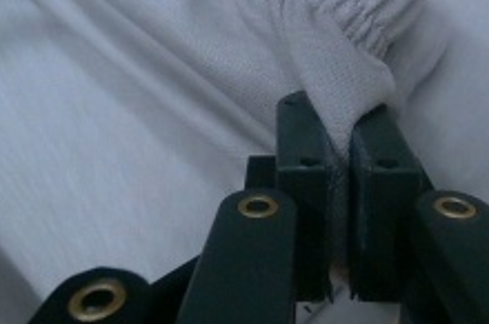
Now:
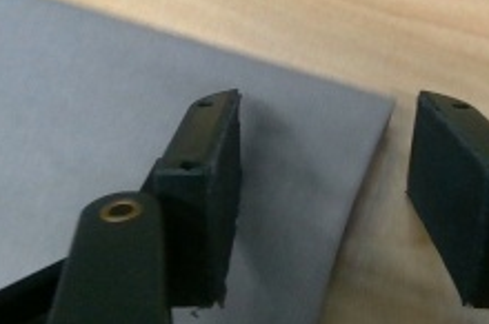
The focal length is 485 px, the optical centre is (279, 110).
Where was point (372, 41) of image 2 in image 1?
out of view
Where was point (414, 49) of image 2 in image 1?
out of view
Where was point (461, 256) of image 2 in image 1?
on the gripper
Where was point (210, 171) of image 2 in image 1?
on the gripper
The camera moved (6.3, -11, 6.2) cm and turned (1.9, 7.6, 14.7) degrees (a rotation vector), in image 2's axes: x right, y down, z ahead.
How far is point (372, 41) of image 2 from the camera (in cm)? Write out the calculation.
In image 1: out of view, so can't triangulate
Depth ≈ 13.0 cm
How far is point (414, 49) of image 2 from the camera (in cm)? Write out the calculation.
In image 1: out of view, so can't triangulate
Depth ≈ 12.8 cm
